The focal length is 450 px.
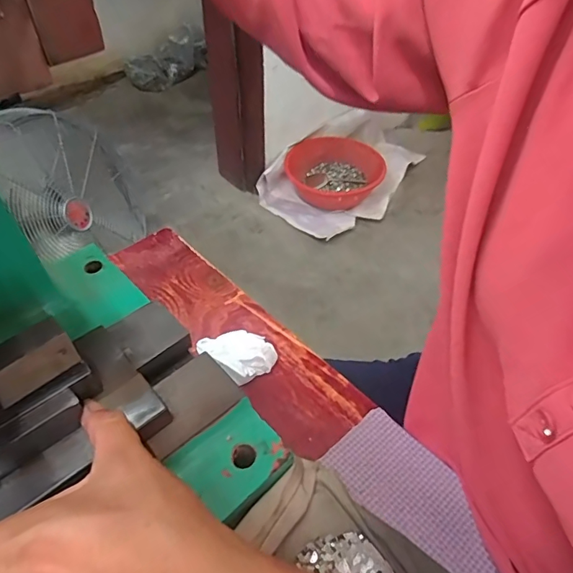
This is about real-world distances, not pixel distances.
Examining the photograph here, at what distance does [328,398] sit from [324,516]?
3.80 inches

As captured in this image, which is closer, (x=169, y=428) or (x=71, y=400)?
(x=71, y=400)

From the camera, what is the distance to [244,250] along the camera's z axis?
5.211 feet

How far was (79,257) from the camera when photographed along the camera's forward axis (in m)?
0.389

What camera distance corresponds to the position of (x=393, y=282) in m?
1.487

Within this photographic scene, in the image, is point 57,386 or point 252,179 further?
point 252,179

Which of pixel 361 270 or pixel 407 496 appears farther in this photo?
pixel 361 270

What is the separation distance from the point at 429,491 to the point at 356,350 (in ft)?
3.121

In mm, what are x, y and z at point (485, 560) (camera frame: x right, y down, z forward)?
(126, 173, 286)

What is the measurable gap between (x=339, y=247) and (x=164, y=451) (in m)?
1.365

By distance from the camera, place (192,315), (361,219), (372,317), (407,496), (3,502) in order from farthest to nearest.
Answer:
(361,219)
(372,317)
(192,315)
(407,496)
(3,502)

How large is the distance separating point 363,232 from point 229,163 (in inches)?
24.56

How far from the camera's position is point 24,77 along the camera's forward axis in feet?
0.488

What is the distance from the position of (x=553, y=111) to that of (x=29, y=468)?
1.021 ft

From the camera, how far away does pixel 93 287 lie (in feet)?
1.207

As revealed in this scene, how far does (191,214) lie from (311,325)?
730mm

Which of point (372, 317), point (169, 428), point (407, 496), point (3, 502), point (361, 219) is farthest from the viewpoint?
point (361, 219)

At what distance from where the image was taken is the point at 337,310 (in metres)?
1.376

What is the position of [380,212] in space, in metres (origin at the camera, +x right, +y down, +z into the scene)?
(0.359, -0.283, 1.729)

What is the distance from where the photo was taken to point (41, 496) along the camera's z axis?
0.230m

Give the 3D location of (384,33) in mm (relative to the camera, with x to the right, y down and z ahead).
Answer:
(55, -143, 256)

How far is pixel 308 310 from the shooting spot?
1366 mm

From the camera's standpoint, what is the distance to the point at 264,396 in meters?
0.370
